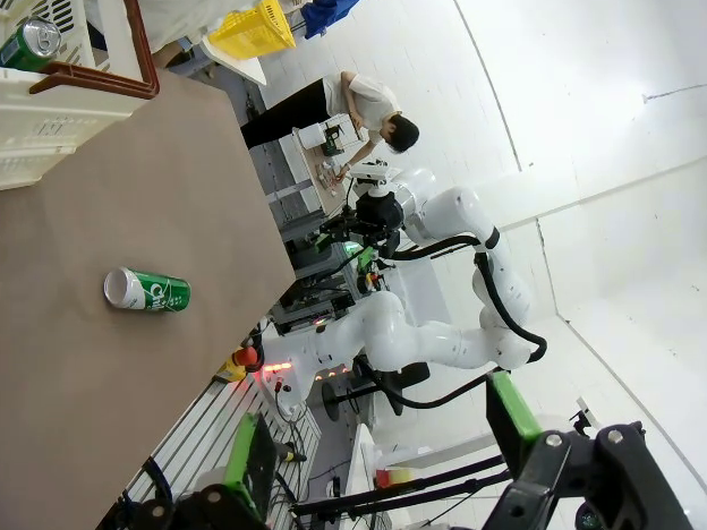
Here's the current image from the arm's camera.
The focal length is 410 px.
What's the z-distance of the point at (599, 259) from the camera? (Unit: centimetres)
408.2 centimetres
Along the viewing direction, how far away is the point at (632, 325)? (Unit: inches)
135.6 inches
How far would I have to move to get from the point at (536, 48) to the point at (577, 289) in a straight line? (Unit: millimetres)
2700 millimetres
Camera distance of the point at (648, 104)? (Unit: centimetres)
334.3 centimetres
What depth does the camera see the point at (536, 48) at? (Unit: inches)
136.4 inches
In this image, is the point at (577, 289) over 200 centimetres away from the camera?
yes
